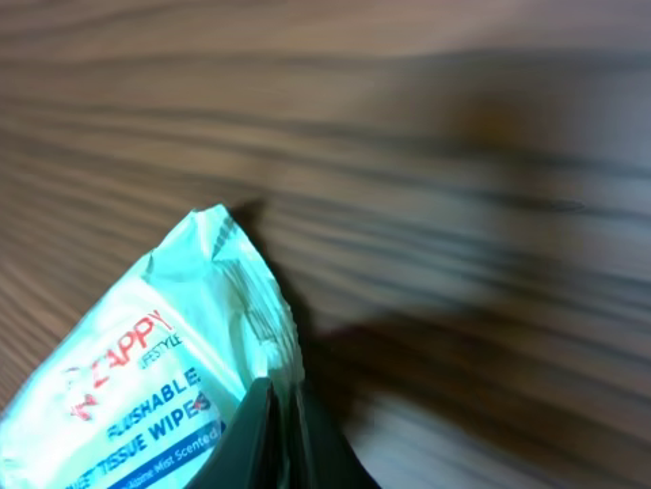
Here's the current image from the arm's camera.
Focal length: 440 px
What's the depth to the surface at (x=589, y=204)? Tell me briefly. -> 0.085 m, roughly.
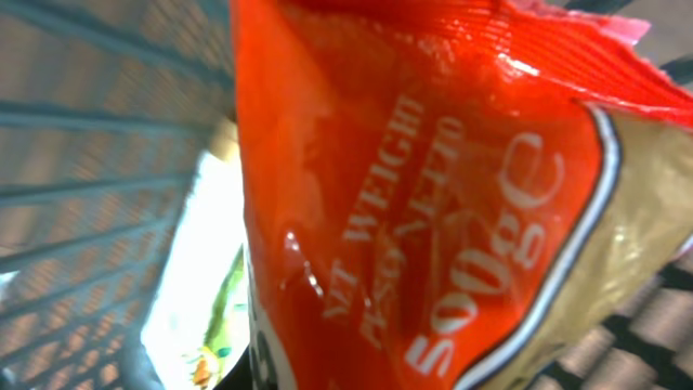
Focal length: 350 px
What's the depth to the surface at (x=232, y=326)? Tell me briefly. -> 0.257 m, roughly.
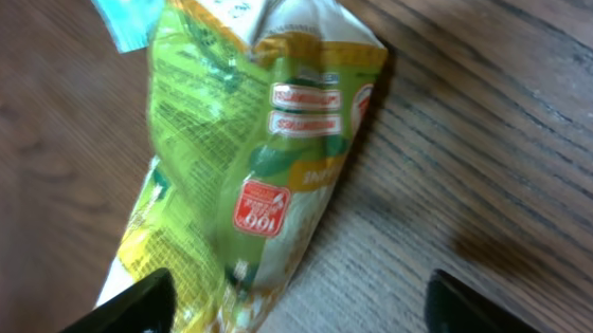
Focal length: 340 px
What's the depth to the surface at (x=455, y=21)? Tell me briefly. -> 0.099 m, roughly.
